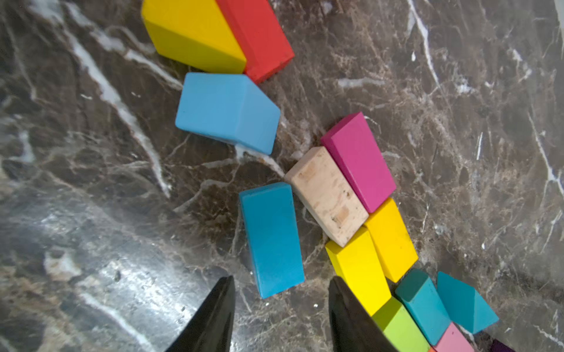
distance camera to point x=204, y=140 (inches): 4.4
point x=294, y=42 depth (from camera) (inches): 4.9
direct distance point x=204, y=140–point x=348, y=185 (inches): 3.7
depth to point x=144, y=293 (inches): 4.2
point x=348, y=185 camera range (inches): 5.1
real distance point x=102, y=58 to point x=122, y=60 (inches): 0.3
sensor-to-point x=102, y=58 distance (inches): 3.6
